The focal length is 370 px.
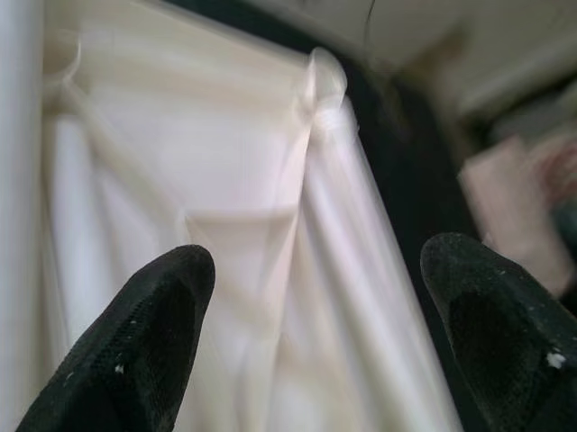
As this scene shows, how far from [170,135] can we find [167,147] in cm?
1.1

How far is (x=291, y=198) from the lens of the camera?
0.301 metres

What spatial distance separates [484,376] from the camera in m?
0.072

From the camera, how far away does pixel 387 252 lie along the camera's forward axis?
34.3 centimetres

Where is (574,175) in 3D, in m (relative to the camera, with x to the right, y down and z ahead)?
(0.806, -0.099, 1.020)

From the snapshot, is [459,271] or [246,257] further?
[246,257]

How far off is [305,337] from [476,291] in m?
0.203

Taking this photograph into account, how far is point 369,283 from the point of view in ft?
0.971

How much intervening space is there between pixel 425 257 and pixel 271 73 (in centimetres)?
28.9

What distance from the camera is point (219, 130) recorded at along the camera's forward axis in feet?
0.919

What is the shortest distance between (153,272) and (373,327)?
0.787 feet

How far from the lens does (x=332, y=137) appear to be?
1.160ft

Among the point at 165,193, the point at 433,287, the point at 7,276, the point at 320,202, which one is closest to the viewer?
the point at 433,287

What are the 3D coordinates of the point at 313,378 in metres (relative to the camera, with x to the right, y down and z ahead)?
(0.017, 0.118, 0.253)

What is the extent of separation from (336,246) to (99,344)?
9.81 inches

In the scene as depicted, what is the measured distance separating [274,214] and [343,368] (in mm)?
128

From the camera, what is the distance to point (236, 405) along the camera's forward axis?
0.204m

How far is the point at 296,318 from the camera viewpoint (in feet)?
0.856

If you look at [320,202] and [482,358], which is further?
[320,202]

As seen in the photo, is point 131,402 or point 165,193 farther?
point 165,193

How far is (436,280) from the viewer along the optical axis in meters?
0.090

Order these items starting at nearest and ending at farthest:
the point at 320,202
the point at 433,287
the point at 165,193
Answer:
the point at 433,287, the point at 165,193, the point at 320,202

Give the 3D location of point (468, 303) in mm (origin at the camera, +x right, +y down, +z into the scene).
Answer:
(38, 20, 76)
